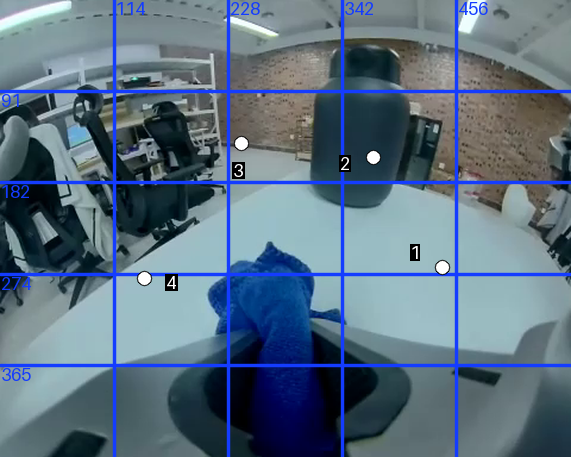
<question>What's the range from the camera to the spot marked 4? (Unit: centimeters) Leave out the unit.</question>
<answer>13.9</answer>
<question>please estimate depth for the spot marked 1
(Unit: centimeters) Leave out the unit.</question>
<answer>16.1</answer>
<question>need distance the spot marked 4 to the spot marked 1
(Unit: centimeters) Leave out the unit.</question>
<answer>30.9</answer>
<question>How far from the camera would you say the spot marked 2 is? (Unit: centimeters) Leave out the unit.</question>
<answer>21.4</answer>
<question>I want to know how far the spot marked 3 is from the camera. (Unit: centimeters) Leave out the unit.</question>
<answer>479.6</answer>
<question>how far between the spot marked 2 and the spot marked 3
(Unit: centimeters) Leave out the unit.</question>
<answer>532.1</answer>
